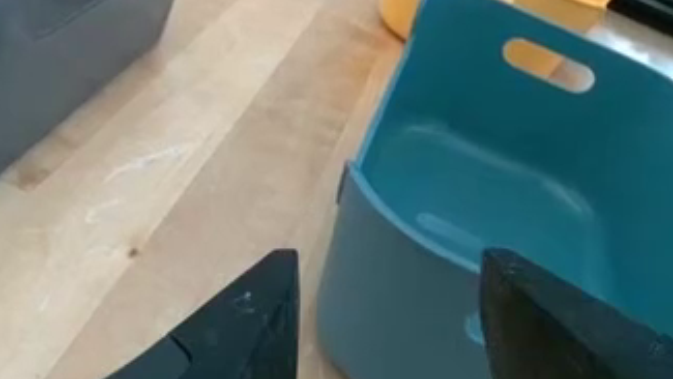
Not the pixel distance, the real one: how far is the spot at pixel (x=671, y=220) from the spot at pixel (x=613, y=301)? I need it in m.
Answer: 0.043 meters.
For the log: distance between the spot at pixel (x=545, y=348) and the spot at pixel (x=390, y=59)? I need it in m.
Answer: 0.351 meters.
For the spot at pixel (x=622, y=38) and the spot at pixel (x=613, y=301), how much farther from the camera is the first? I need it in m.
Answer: 0.310 meters.
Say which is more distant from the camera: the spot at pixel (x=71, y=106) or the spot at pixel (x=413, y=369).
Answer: The spot at pixel (x=71, y=106).
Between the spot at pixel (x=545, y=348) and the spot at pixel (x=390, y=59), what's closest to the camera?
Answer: The spot at pixel (x=545, y=348).
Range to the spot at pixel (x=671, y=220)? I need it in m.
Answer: 0.290 meters.
